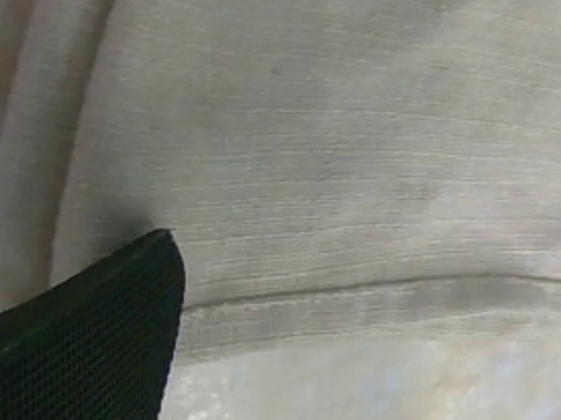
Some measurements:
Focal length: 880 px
1. Estimate how far the spot at (547, 298) lies from the spot at (231, 117) in the physical scene.
13 cm.
2. From this vantage point, how far off is the spot at (245, 211)?
18 cm.
3. How far would I have to move to get from the spot at (296, 188) to the spot at (127, 225) in a straight line?
4 cm.
